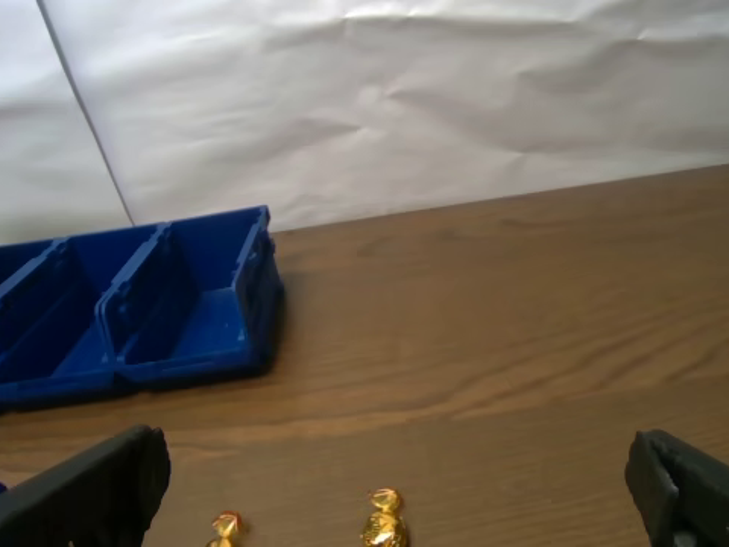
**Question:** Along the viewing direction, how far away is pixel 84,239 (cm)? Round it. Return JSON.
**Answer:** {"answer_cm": 49}

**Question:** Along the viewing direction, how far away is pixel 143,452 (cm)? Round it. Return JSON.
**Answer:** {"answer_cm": 9}

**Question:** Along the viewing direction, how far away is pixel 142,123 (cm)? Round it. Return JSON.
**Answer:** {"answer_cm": 56}

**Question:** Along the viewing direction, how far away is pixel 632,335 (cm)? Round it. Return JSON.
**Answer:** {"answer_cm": 35}

